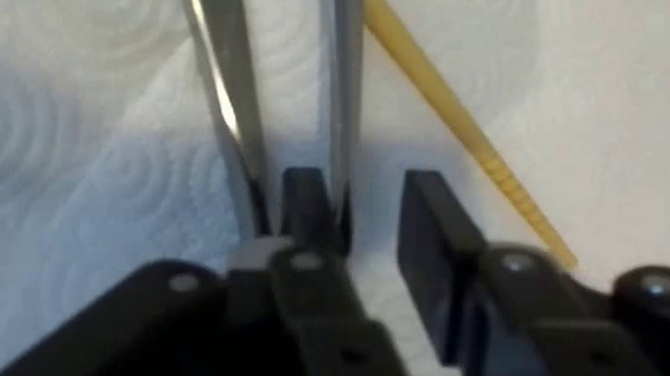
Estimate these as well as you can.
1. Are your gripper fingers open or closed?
My gripper fingers are open, with a gap between them.
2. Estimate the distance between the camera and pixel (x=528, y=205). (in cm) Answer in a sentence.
The depth at pixel (x=528, y=205) is 26.7 centimeters.
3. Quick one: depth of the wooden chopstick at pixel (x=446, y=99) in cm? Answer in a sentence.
The camera sees the wooden chopstick at pixel (x=446, y=99) at a depth of 23.7 centimeters.
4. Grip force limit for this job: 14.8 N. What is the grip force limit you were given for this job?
14.8 N
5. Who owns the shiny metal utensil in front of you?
I can't tell who owns it from the photo.
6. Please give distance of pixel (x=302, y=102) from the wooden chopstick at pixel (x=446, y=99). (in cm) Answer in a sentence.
The distance separating pixel (x=302, y=102) and the wooden chopstick at pixel (x=446, y=99) is roughly 5.1 centimeters.
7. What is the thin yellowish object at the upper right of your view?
A wooden chopstick
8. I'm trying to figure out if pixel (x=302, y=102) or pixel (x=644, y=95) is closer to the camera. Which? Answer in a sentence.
In the depth comparison of pixel (x=302, y=102) and pixel (x=644, y=95), the closer one is pixel (x=302, y=102).
